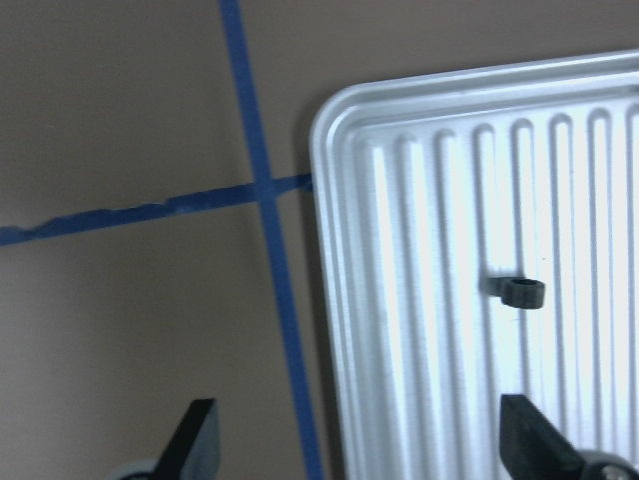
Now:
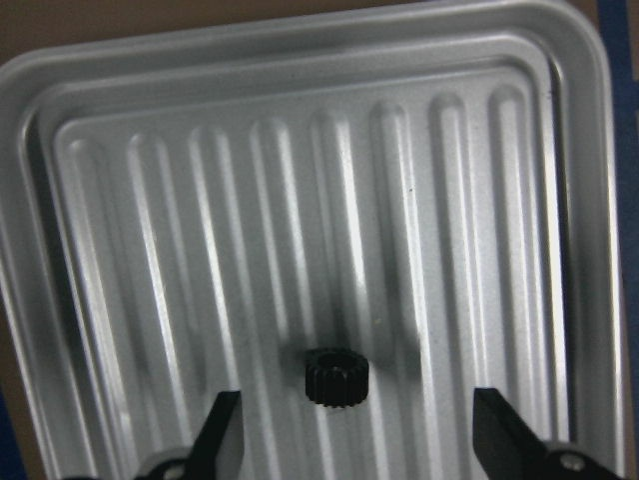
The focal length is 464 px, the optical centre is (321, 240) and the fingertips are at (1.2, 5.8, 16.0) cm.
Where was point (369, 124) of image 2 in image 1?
[549, 128]
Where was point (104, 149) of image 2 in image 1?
[376, 144]
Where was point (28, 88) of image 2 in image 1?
[342, 107]
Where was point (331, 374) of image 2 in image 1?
[526, 288]
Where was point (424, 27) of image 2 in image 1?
[590, 68]
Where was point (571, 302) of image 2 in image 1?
out of view
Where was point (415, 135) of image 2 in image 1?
[578, 135]
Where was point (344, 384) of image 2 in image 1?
[535, 294]
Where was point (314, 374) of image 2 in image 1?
[513, 288]
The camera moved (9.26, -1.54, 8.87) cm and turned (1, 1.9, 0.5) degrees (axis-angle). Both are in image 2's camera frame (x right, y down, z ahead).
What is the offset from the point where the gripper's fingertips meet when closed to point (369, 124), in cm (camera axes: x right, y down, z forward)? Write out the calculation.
In image 1: (549, 128)
Lens distortion: small
Corrected for the turn = (549, 128) rotated by (-1, -1.9, -0.5) degrees = (528, 136)
Parallax in x = 528 - 369 = 159 px
Pixels from centre = 528 - 321 = 207 px
Depth = (focal length * move right - pixels from centre * move ahead) / parallax = (464 * 9.26 - 207 * 8.87) / 159 = (4296.64 - 1836.09) / 159 = 2460.55 / 159 = 15.5 cm
Right of the camera = (x - centre x) * depth / focal length = (369 - 321) * 15.5 / 464 = 1.6 cm
Down from the camera = (y - centre y) * depth / focal length = (124 - 240) * 15.5 / 464 = -3.9 cm
From the fingertips = (right, down, depth) - fingertips = (1.6, -3.9, 15.5) - (1.2, 5.8, 16.0) = (0.4, -9.7, -0.5) cm
Between the fingers? no
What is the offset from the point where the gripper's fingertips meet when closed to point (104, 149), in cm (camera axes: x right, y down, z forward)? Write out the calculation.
In image 1: (376, 144)
Lens distortion: small
Corrected for the turn = (376, 144) rotated by (-1, -1.9, -0.5) degrees = (359, 152)
Parallax in x = 359 - 104 = 255 px
Pixels from centre = 359 - 321 = 38 px
Depth = (focal length * move right - pixels from centre * move ahead) / parallax = (464 * 9.26 - 38 * 8.87) / 255 = (4296.64 - 337.06) / 255 = 3959.58 / 255 = 15.5 cm
Right of the camera = (x - centre x) * depth / focal length = (104 - 321) * 15.5 / 464 = -7.2 cm
Down from the camera = (y - centre y) * depth / focal length = (149 - 240) * 15.5 / 464 = -3.0 cm
From the fingertips = (right, down, depth) - fingertips = (-7.2, -3.0, 15.5) - (1.2, 5.8, 16.0) = (-8.4, -8.8, -0.5) cm
Between the fingers? no
